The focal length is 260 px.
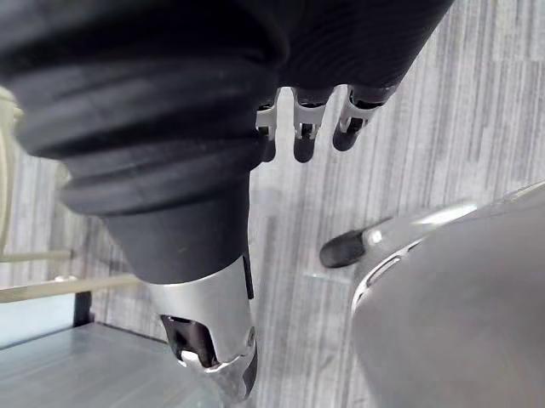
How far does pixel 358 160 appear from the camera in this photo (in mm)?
594

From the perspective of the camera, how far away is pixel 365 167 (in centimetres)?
58.7

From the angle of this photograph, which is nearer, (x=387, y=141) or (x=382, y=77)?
(x=382, y=77)

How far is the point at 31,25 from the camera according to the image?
35 mm

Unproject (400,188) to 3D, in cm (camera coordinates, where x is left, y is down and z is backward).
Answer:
(-29.6, -5.6, -56.3)

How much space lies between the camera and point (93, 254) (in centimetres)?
85.6

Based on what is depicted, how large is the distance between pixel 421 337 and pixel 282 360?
0.548 meters

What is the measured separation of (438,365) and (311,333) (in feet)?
1.630

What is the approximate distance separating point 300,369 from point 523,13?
2.986ft

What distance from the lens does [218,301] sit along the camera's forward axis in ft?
0.229

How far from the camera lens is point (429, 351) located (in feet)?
0.498

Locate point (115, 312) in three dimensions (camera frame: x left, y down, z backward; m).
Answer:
(0.469, 0.309, -0.808)

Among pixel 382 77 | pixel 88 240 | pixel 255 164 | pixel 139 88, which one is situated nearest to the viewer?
pixel 139 88

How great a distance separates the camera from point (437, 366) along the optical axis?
0.147 metres

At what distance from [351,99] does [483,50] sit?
647 millimetres

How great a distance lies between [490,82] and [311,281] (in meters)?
0.565

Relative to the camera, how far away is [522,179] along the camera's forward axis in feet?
1.639

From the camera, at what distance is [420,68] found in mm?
567

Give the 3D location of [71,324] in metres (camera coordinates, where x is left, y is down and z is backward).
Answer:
(0.589, 0.338, -0.784)

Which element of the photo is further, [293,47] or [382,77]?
[382,77]

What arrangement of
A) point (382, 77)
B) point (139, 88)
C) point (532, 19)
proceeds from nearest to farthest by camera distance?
point (139, 88) → point (382, 77) → point (532, 19)

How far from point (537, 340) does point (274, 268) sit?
54.4cm

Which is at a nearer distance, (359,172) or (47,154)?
(47,154)
